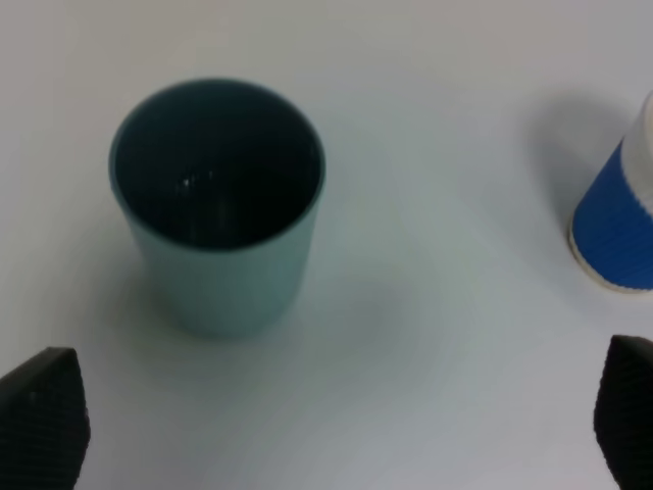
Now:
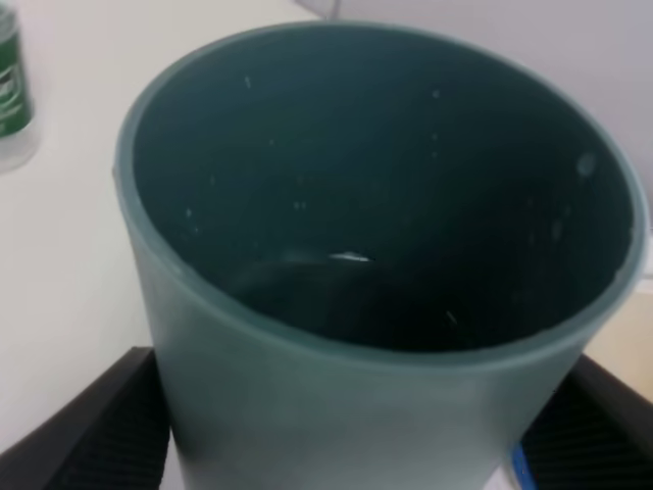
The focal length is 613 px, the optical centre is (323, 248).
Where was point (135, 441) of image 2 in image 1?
on the gripper
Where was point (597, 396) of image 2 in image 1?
on the gripper
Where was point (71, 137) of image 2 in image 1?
out of view
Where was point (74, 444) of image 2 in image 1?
on the gripper
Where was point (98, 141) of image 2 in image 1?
out of view
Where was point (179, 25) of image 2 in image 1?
out of view
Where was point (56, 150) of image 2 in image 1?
out of view
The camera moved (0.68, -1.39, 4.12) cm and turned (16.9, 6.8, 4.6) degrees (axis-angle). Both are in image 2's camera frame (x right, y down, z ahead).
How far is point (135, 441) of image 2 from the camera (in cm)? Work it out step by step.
Match in image 1: it moves with the camera, so can't triangulate
Estimated depth ≈ 10.2 cm
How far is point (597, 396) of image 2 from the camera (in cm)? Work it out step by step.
Match in image 1: it moves with the camera, so can't triangulate
Estimated depth ≈ 10.5 cm
